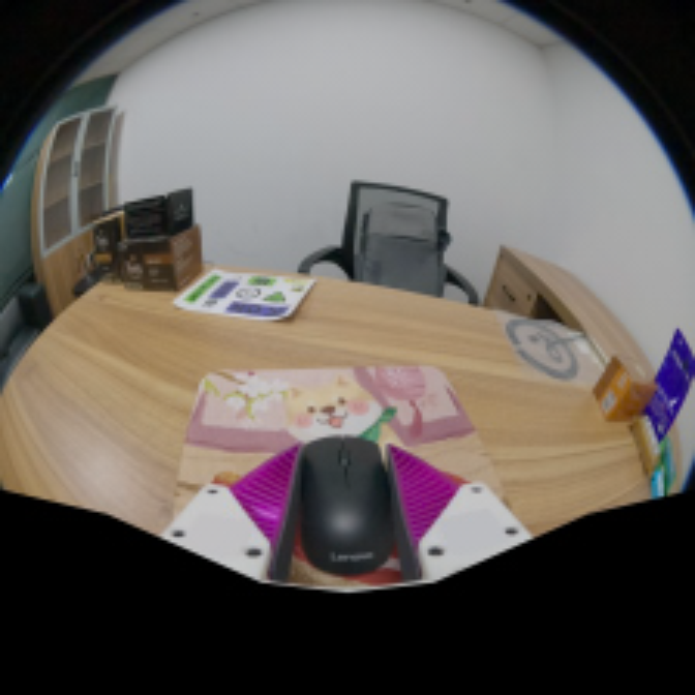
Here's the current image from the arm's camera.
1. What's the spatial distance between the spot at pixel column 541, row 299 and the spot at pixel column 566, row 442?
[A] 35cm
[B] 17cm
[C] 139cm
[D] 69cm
[D]
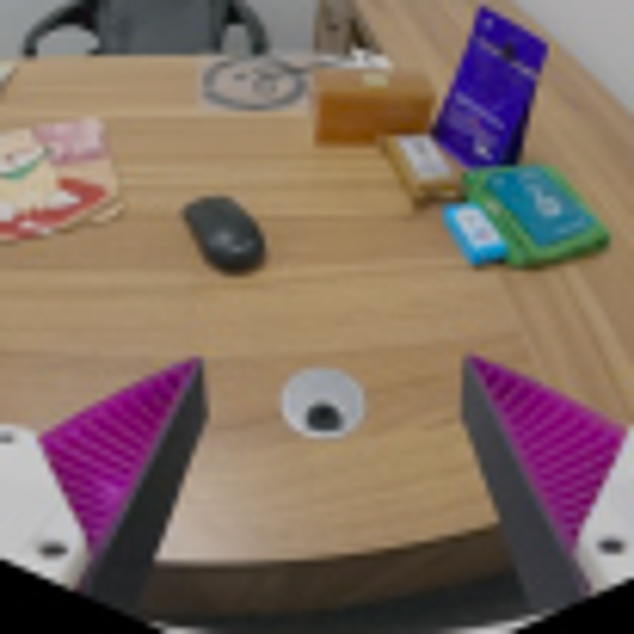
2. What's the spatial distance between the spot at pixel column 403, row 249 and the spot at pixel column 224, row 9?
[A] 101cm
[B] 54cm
[A]
